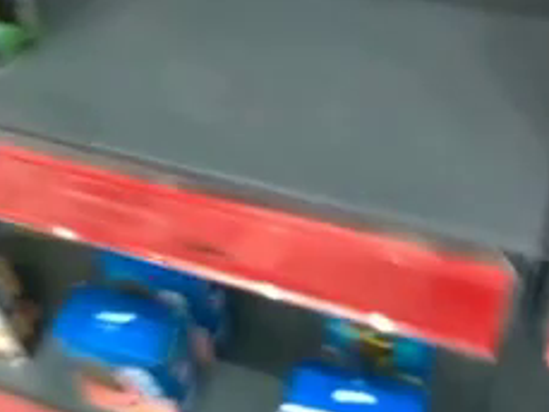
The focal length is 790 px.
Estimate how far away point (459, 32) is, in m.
0.39
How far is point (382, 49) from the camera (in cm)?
38.9
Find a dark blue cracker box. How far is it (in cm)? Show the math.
Location: (118, 334)
Endpoints: (51, 329), (195, 374)
Apparent size = sqrt((195 - 51)^2 + (374 - 329)^2) = 151 px
True size: about 12.9 cm
Depth = focal length * true size / apparent size = 790 * 12.9 / 151 = 67.5 cm
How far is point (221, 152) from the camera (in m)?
0.36
